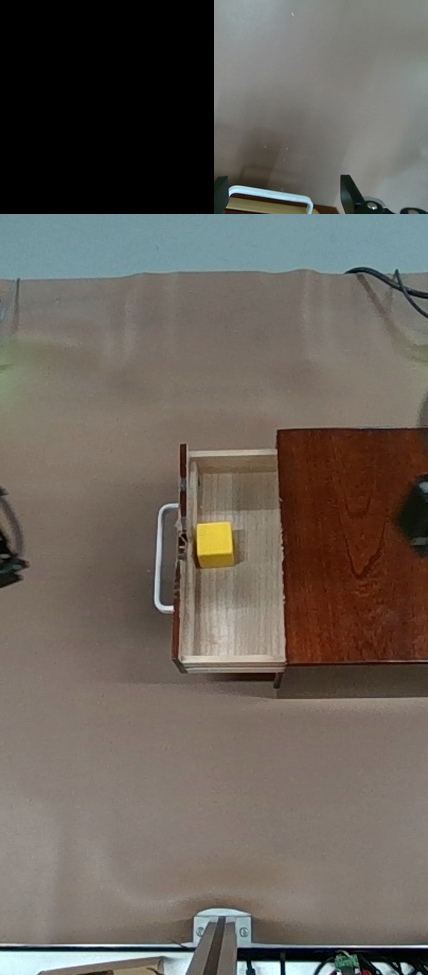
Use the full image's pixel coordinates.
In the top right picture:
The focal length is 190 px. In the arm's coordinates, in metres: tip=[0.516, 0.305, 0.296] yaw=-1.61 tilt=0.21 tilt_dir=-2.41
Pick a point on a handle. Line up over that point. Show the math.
Handle: pixel (271, 196)
Where the gripper would land: (272, 102)
Error right in the picture ≈ -0.014 m
Error up in the picture ≈ -0.140 m
Picture right, in the arm's axes = (cos(yaw), sin(yaw)) = (cos(-1.61), sin(-1.61)) = (-0.039, -0.999)
Picture up, in the arm's axes = (-sin(yaw), cos(yaw)) = (0.999, -0.039)
Move = error right × picture right + error up × picture up = -0.014 × (-0.039, -0.999) + (-0.140) × (0.999, -0.039) = (-0.139, 0.019) m
New position = tip + move = (0.516, 0.305) + (-0.139, 0.019) = (0.377, 0.324) m
Length of the move = √((-0.139)² + 0.019²) = 0.140 m
Already lined up (within 0.02 m)? 0.140 ≥ 0.02, so no
